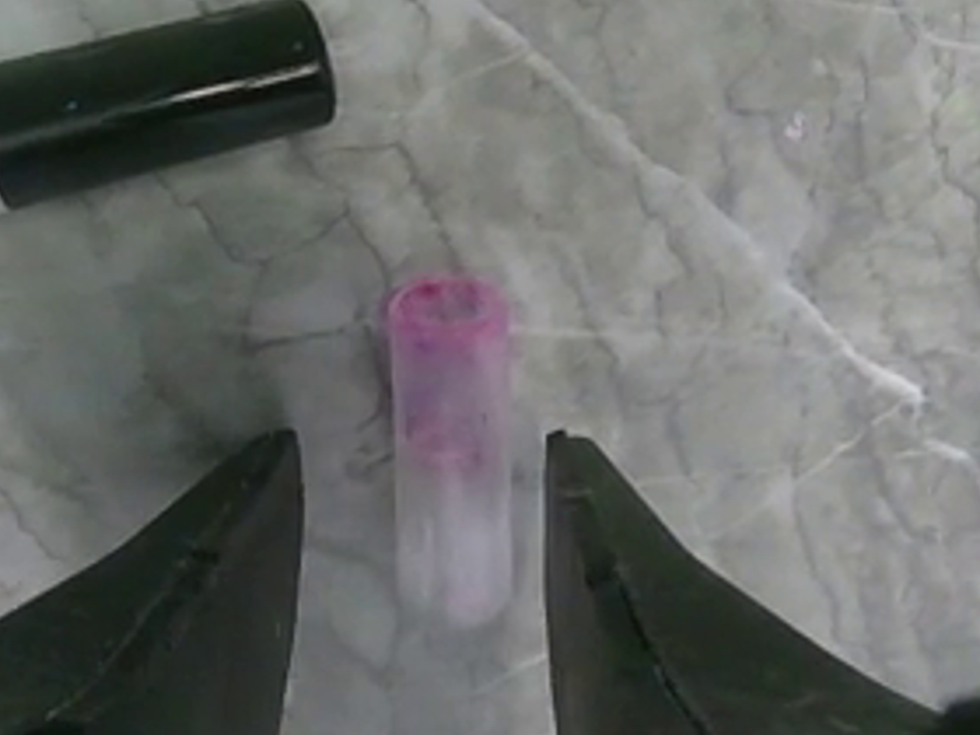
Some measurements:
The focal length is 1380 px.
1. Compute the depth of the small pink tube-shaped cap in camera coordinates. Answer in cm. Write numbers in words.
fifteen centimetres
